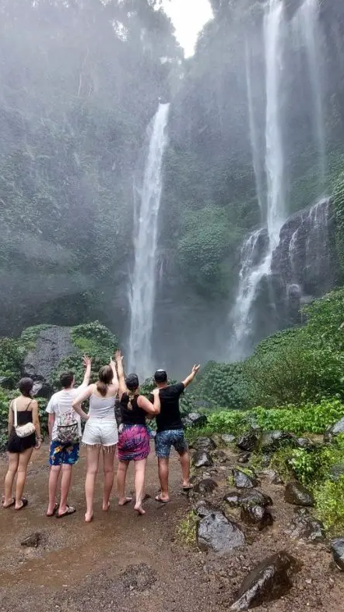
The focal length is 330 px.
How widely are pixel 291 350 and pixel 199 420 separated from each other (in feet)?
9.73

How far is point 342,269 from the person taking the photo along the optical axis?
1606cm

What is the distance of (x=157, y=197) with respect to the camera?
26731 millimetres

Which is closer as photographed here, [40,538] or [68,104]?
[40,538]

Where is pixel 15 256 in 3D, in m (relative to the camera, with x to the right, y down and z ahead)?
(-8.93, -2.79, 18.73)

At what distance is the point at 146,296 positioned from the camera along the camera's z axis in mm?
23657

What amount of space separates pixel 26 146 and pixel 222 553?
25.0 metres

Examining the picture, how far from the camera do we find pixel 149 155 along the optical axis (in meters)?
28.4

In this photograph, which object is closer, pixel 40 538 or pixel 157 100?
pixel 40 538

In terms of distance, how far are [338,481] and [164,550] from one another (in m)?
2.13

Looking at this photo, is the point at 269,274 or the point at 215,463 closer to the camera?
the point at 215,463

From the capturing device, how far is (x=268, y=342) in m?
14.6

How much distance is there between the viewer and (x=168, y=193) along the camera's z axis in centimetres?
2691

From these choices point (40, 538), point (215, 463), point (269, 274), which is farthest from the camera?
point (269, 274)

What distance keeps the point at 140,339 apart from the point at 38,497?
17848 mm

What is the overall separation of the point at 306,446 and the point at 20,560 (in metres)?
4.15

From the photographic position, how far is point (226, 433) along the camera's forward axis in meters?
7.67

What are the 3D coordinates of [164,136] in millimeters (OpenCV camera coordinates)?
(-700, -14617, 29425)

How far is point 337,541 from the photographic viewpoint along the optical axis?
10.1 feet

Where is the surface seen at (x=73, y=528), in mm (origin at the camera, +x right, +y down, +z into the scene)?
(-1229, 2772, 4011)

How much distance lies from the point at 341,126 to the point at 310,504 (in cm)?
2396

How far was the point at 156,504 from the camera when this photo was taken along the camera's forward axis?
4.59m

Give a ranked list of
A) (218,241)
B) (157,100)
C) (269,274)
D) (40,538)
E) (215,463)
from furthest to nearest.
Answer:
(157,100), (218,241), (269,274), (215,463), (40,538)
